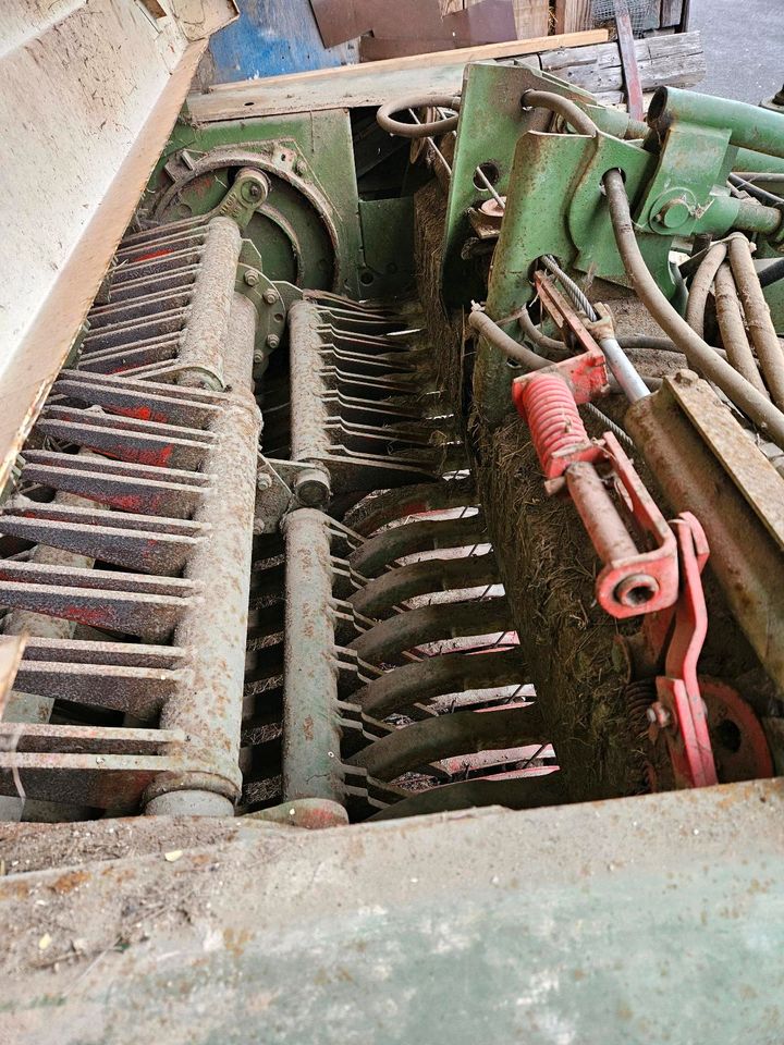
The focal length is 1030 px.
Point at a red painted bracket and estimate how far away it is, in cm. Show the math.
Location: (684, 666)
Edges: (684, 786), (688, 512)
Size in pixels = sqrt((688 - 684)^2 + (786 - 512)^2) = 274 px
Real size: about 33.6 cm
Depth = focal length * real size / size in pixels = 1030 * 33.6 / 274 = 126.3 cm
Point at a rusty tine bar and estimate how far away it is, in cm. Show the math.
Location: (219, 598)
Edges: (197, 811), (219, 219)
Size in pixels = sqrt((219 - 197)^2 + (811 - 219)^2) = 592 px
Real size: about 95.1 cm
Depth = focal length * real size / size in pixels = 1030 * 95.1 / 592 = 165.5 cm
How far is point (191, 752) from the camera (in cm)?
144.3
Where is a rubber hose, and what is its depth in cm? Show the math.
Location: (735, 328)
Edges: (719, 266), (763, 394)
Size in pixels = sqrt((763 - 719)^2 + (394 - 266)^2) = 135 px
Real size: about 21.6 cm
Depth = focal length * real size / size in pixels = 1030 * 21.6 / 135 = 164.8 cm
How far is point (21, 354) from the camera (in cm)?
143.7
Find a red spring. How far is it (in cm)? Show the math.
Location: (551, 419)
Edges: (540, 373), (562, 471)
Size in pixels = sqrt((562 - 540)^2 + (471 - 373)^2) = 100 px
Real size: about 13.9 cm
Depth = focal length * real size / size in pixels = 1030 * 13.9 / 100 = 143.2 cm
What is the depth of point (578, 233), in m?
1.872
